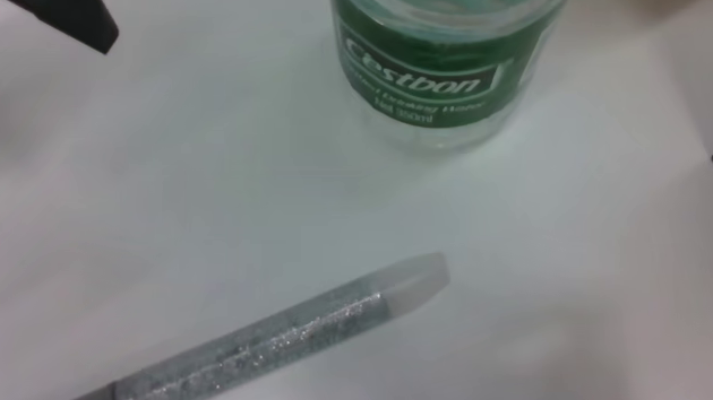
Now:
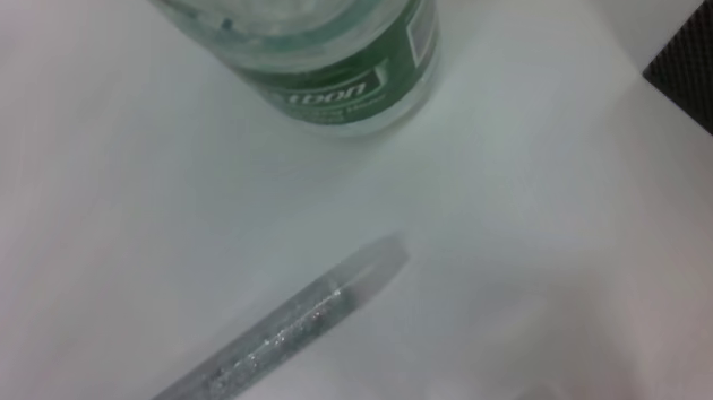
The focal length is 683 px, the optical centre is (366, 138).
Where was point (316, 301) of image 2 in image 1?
[353, 299]
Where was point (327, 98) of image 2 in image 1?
[437, 87]
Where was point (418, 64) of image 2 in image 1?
[520, 84]
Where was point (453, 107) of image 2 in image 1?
[522, 146]
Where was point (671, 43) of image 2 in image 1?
out of view
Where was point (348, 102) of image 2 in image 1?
[450, 99]
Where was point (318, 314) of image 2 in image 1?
[353, 313]
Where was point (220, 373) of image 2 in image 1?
[237, 351]
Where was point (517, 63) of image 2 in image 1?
[593, 120]
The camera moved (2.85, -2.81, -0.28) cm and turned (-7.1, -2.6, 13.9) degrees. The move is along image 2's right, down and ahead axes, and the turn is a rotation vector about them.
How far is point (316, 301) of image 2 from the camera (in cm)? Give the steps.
Same point in image 1: (353, 299)
Lens distortion: small
With the camera's turn undone = (353, 299) rotated by (7.1, 2.6, -13.9) degrees = (412, 207)
Disparity in x = 412 - 316 = 96 px
Pixels from centre = 412 - 366 = 46 px
Depth = (focal length * move right - pixels from centre * move ahead) / disparity = (683 * 2.85 - 46 * (-0.28)) / 96 = (1946.55 - (-12.88)) / 96 = 1959.43 / 96 = 20.4 cm
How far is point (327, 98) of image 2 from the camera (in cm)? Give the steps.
Same point in image 1: (437, 87)
Lens distortion: small
With the camera's turn undone = (437, 87) rotated by (7.1, 2.6, -13.9) degrees = (445, -19)
Disparity in x = 445 - 327 = 118 px
Pixels from centre = 445 - 366 = 79 px
Depth = (focal length * move right - pixels from centre * move ahead) / disparity = (683 * 2.85 - 79 * (-0.28)) / 118 = (1946.55 - (-22.12)) / 118 = 1968.67 / 118 = 16.7 cm
